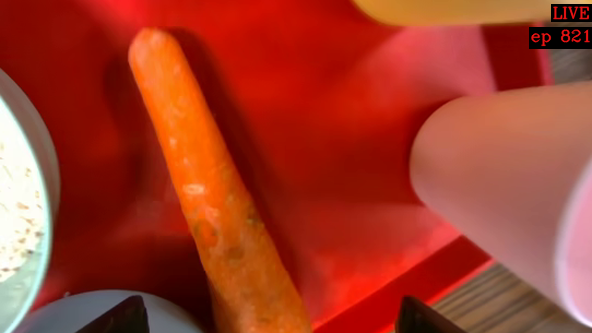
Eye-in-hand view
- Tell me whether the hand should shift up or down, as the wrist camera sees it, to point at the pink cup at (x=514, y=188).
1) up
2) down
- 1
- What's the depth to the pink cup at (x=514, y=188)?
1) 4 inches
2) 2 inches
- 1
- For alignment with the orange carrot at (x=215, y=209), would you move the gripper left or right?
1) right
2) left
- 2
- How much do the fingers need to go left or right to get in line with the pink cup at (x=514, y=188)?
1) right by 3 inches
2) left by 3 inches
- 1
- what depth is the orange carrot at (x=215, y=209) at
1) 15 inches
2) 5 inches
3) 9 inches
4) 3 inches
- 2
